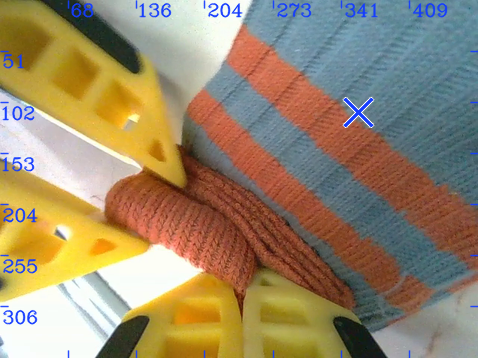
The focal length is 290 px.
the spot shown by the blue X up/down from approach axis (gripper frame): 5.6 centimetres up
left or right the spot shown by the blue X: right
